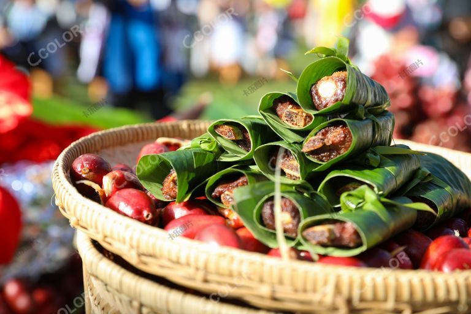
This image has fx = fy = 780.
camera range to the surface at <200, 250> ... 51.6 cm
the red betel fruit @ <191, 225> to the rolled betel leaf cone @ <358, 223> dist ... 12.8 cm
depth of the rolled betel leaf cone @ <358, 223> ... 53.7 cm
